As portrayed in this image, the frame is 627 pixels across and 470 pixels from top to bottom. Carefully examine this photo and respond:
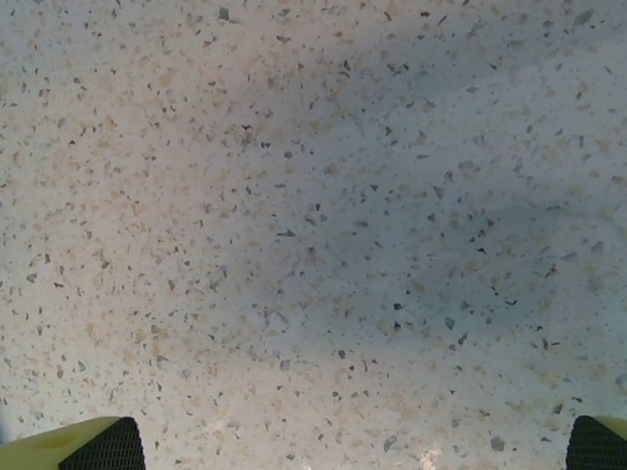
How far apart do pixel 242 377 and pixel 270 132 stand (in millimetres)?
73

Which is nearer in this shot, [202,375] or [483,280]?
[483,280]

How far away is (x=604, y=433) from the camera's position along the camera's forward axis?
0.076m

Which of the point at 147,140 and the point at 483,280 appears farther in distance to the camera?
the point at 147,140

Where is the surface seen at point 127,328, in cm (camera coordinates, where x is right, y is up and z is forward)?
(-6.0, -3.0, 16.1)

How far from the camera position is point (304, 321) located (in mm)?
139

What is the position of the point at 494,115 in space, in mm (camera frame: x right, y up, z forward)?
(46, 30, 123)

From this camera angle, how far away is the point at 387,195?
132 mm

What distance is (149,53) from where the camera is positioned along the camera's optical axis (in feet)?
0.521

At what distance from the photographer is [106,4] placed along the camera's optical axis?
16.5 cm

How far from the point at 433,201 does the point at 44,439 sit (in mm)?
99

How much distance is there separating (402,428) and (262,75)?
10.8cm

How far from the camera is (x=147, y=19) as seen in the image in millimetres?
159

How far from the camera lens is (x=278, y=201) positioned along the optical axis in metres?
0.143

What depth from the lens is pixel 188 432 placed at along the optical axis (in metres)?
0.152

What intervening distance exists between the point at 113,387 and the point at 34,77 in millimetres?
109

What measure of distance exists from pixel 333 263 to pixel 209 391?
0.186 feet

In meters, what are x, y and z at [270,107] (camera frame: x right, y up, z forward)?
(-0.012, 0.037, 0.144)

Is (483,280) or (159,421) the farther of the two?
(159,421)

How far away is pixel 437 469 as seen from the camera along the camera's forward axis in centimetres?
12.6
